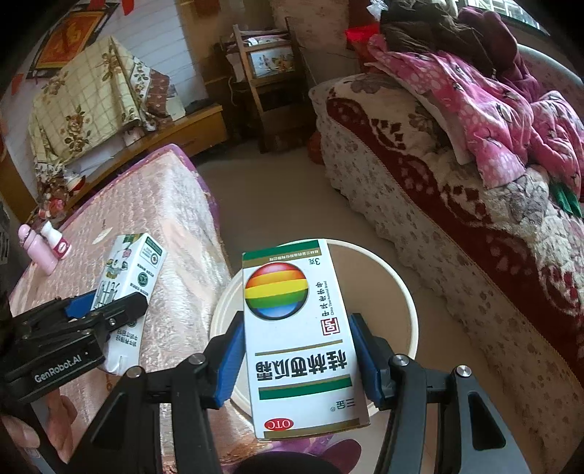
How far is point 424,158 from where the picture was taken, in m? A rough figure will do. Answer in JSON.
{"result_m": 0.39}

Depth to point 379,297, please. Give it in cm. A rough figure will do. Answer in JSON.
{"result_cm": 31}

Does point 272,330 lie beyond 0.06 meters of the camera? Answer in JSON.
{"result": true}

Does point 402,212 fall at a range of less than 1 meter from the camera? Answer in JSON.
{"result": true}

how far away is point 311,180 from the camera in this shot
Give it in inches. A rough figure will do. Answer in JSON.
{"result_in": 43}

